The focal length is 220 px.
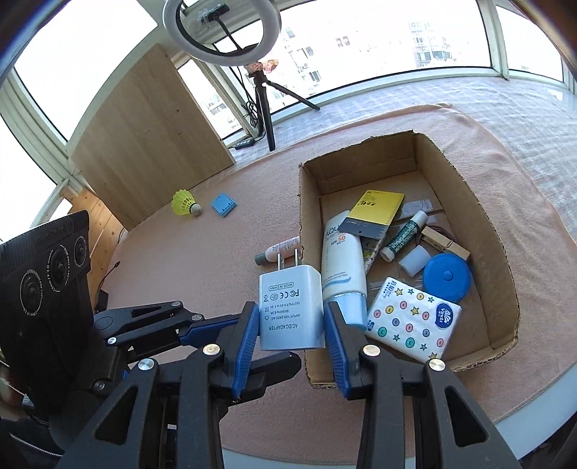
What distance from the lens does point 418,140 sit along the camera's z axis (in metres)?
0.222

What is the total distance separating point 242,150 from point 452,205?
0.529 m

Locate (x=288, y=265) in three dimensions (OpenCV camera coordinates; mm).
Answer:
(-1, 20, 281)

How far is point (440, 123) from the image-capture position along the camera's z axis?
0.290 m

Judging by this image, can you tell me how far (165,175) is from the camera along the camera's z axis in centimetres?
54.7

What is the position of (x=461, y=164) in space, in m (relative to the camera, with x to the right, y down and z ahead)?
(0.249, -0.125, 0.234)

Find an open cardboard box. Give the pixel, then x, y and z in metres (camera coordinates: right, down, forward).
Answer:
[307,223], at (0.018, -0.028, 0.233)

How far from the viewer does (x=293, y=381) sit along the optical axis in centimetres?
20.0

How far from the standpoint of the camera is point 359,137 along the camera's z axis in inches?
14.15

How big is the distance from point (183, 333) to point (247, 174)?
1.325 feet

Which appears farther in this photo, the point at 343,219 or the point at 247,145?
the point at 247,145

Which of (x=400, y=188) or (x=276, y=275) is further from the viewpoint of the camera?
(x=400, y=188)

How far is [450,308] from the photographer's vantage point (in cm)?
13.9

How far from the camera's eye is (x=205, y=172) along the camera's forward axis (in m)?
0.544

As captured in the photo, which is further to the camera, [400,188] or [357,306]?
[400,188]

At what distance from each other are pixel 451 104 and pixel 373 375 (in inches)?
20.52

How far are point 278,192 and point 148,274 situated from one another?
0.360 m

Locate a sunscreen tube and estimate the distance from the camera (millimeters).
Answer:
[341,263], 196 millimeters

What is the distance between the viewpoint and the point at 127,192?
58.2cm

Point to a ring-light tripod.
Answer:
(261, 93)
